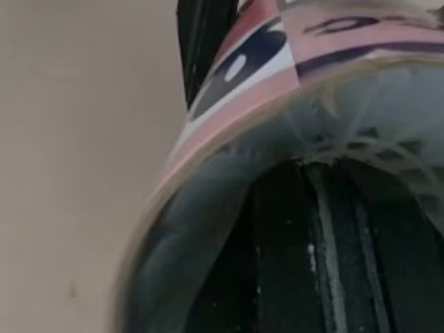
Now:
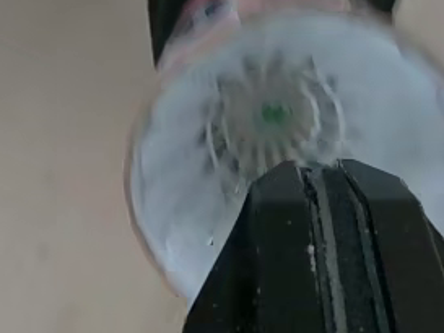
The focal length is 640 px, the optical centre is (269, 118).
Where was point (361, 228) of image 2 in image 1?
on the gripper
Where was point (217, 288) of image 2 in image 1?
on the gripper
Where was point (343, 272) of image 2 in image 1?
on the gripper
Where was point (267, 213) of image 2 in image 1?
on the gripper
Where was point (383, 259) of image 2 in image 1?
on the gripper
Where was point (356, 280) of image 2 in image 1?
on the gripper
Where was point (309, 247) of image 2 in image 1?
on the gripper
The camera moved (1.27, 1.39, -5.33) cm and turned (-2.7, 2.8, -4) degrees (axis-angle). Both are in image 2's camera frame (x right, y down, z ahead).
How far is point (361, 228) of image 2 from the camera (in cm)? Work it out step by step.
Match in image 1: it moves with the camera, so can't triangulate
Depth ≈ 7.1 cm
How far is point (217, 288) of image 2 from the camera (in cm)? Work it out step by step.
Match in image 1: it moves with the camera, so can't triangulate
Depth ≈ 7.0 cm
